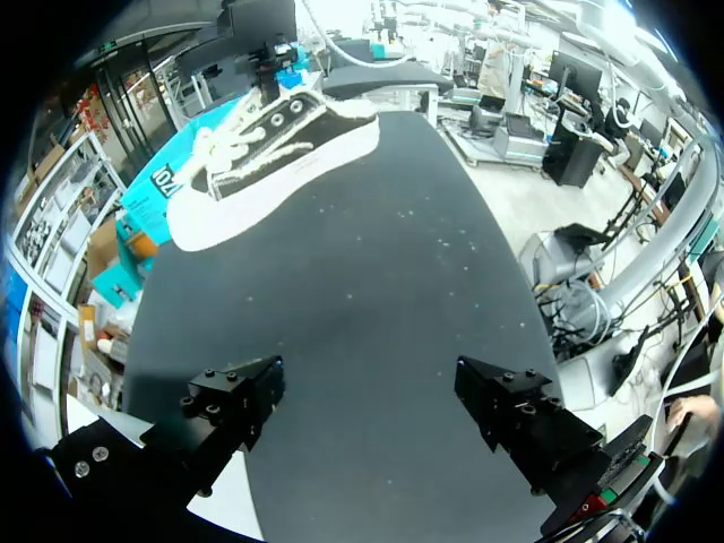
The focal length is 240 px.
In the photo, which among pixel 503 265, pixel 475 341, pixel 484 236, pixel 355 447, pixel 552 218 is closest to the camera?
pixel 355 447

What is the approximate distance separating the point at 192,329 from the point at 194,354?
0.040 m

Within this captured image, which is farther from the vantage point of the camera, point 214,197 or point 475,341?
point 475,341

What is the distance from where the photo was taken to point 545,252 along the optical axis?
2.663 ft

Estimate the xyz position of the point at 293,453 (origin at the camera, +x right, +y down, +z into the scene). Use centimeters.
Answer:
(-8.3, 18.1, 19.2)

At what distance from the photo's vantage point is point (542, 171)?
1.615m

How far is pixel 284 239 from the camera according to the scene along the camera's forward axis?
0.341m

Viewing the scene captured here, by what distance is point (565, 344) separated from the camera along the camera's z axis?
769 mm

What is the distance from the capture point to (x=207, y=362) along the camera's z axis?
0.247 metres

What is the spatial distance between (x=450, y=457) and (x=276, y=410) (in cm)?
18.9

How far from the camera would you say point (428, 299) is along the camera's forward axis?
27.4cm

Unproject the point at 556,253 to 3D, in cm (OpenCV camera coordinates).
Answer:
(77.3, -11.0, 78.8)

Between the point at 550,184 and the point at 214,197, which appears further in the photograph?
the point at 550,184

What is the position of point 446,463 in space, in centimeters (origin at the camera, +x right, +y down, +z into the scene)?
(7.3, 18.2, 17.8)

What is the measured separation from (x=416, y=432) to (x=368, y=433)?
0.048 m

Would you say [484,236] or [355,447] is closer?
[355,447]

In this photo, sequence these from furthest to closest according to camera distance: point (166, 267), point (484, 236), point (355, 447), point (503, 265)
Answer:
1. point (166, 267)
2. point (484, 236)
3. point (503, 265)
4. point (355, 447)

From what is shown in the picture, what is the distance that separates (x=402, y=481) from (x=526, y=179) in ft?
7.027

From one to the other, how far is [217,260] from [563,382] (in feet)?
3.872

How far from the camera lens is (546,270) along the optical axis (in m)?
0.817

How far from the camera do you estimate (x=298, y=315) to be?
0.276 m

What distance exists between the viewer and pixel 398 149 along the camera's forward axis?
45.6 cm

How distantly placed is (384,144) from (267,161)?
0.394 metres
